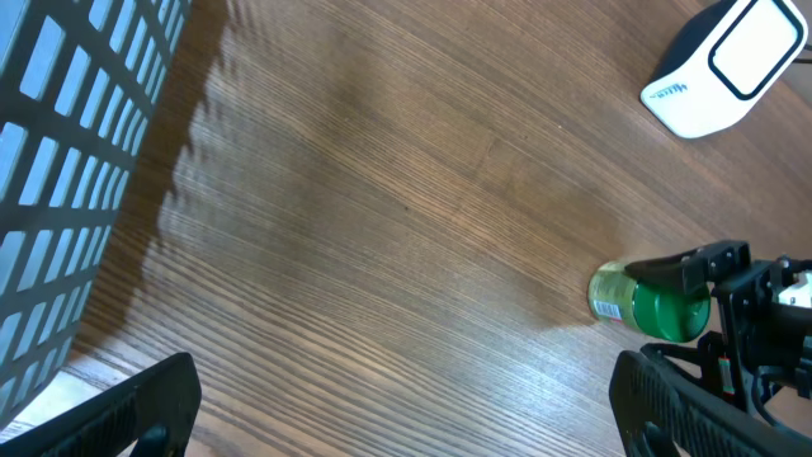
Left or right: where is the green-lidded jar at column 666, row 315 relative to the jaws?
right
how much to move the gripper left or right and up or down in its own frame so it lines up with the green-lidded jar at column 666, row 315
right: 21.7cm, down: 14.2cm
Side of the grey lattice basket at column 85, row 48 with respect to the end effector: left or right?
left
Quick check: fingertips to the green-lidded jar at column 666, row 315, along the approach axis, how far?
20.4cm
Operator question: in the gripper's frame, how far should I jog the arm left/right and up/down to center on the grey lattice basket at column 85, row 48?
left: 12.4cm, up: 6.6cm
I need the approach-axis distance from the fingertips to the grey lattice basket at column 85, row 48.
10.1cm
